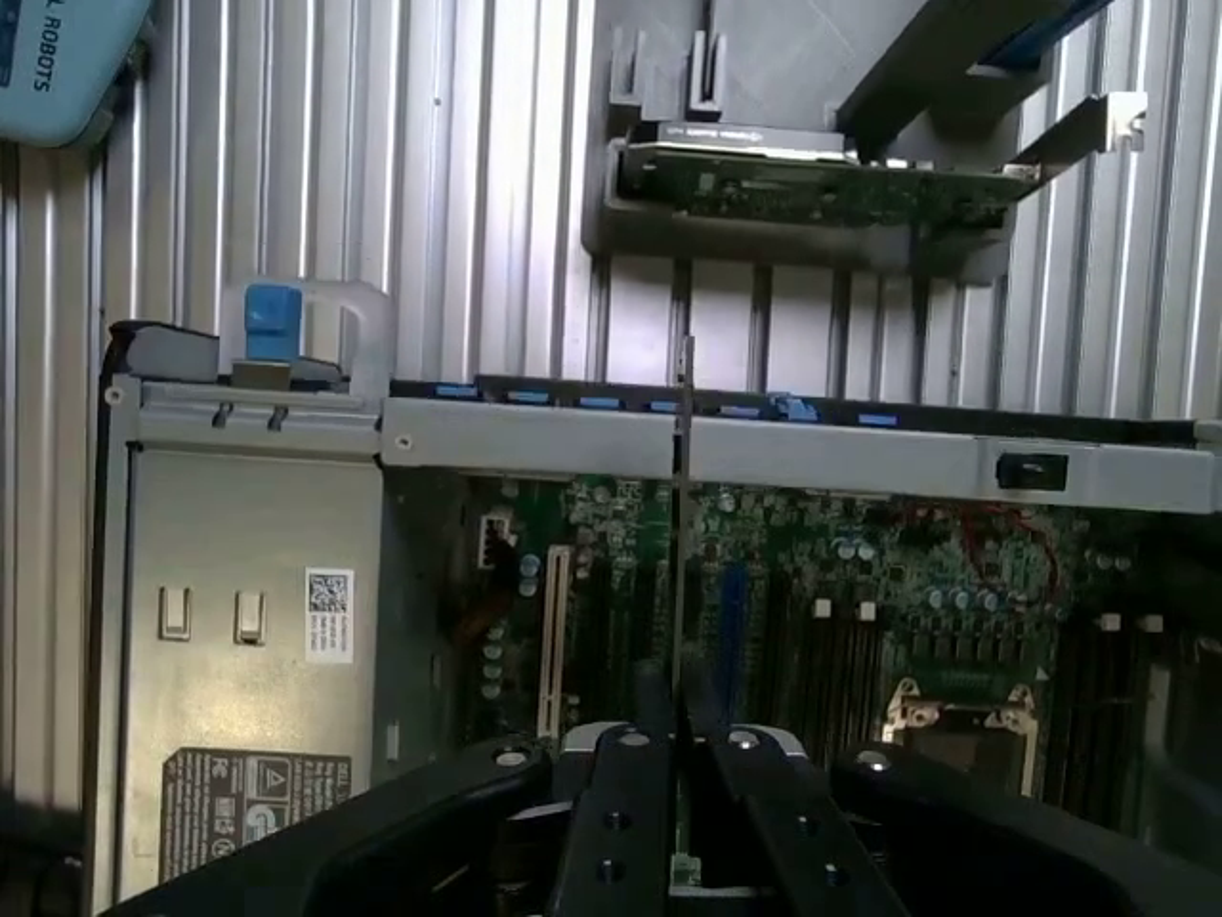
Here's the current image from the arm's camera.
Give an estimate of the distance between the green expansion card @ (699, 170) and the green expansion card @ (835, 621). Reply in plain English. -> The 3D distance between the green expansion card @ (699, 170) and the green expansion card @ (835, 621) comes to 21 centimeters.
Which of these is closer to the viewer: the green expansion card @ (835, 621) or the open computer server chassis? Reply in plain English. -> In the comparison between the green expansion card @ (835, 621) and the open computer server chassis, the closer to the camera is the open computer server chassis.
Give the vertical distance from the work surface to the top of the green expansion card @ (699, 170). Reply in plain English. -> Measured up from the work surface, the highest point of the green expansion card @ (699, 170) is at 8 centimeters.
